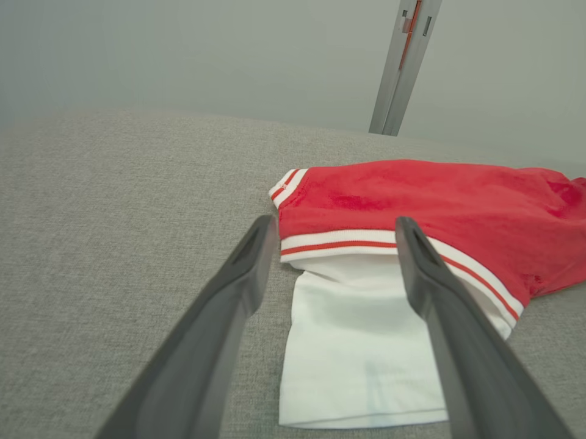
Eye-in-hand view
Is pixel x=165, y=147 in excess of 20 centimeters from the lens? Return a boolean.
true

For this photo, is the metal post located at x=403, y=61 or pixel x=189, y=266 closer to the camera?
pixel x=189, y=266

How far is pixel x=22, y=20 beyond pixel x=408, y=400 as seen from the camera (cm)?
45 centimeters

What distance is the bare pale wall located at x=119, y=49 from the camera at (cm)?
61 centimeters

